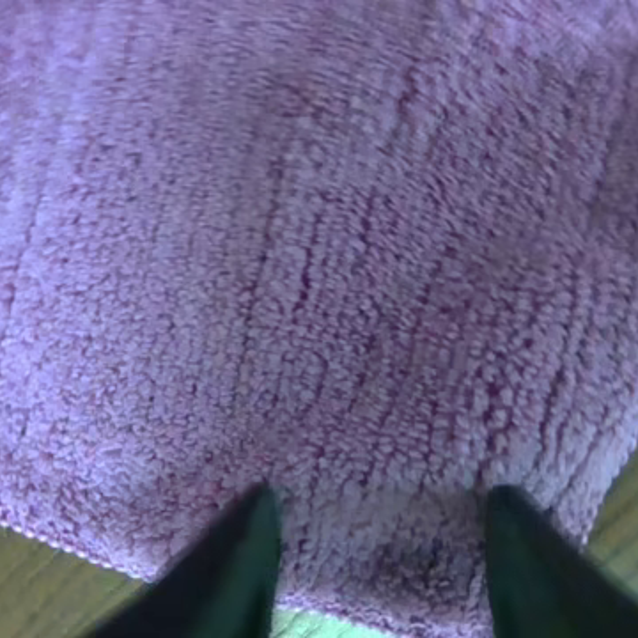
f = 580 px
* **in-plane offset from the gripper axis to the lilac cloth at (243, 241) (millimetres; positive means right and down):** (-23, -41)
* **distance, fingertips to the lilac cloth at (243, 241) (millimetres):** 53
